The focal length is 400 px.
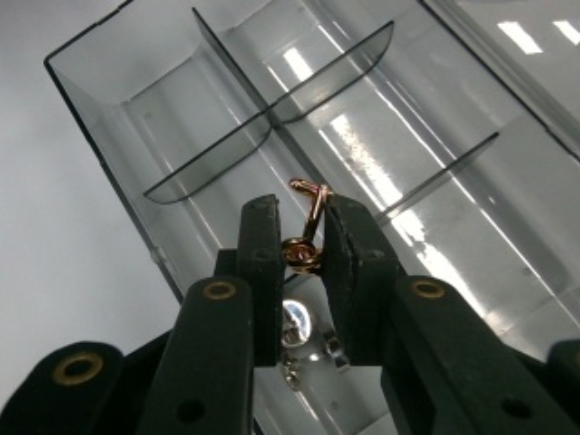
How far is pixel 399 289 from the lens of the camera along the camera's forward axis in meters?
0.073

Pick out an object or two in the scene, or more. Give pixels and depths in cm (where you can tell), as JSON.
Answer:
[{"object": "compartment box", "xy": [167, 100], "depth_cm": 18.7}, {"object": "copper cufflink", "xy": [305, 232]}]

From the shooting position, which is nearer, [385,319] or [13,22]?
[385,319]

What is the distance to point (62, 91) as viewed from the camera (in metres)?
0.147

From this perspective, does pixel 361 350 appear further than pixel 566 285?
No

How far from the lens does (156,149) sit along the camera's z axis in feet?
0.596

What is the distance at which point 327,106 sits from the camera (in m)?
0.175

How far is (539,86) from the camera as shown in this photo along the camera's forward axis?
0.540 ft

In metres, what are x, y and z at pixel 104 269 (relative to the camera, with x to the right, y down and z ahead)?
(-0.084, 0.023, 0.175)

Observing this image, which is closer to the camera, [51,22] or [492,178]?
[492,178]

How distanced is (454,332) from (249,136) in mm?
118

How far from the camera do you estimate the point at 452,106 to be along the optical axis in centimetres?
16.4

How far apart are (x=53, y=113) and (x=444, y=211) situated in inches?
7.58

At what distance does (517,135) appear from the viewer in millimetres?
158

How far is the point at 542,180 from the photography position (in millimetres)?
154

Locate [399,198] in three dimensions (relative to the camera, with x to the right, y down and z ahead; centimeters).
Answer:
(4.4, -0.8, 16.2)

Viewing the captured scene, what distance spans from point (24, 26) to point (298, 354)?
8.86 inches

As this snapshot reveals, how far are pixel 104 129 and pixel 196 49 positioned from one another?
0.059m
